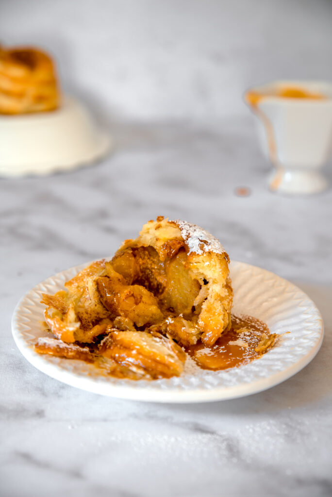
Please give distance of the white ceramic plate @ (x=193, y=380) from the puff pastry @ (x=144, y=303). Report lengths in inches. A rough figure will do. Number only.
3
i need the depth for the puff pastry @ (x=144, y=303)
Report lengths in inches. A rough figure will do. Number only.
23
What's the distance from my viewpoint to the white ceramic plate @ (x=193, y=380)? Report lengths in inches. A rough figure will do. Number only.
21
How far away from the viewer does the spot at (x=158, y=345) sit? Report lengths in inches. A rough figure will do. Number only.
22
camera to the spot at (x=123, y=324) distance pls
Report lengths in inches. A rough figure will do. Number only.
23
In this image, is the spot at (x=81, y=252) over 10in away from the camera?
Yes
please estimate depth for the spot at (x=10, y=259)
Report lengths in inches. A rough figure will do. Number only.
31
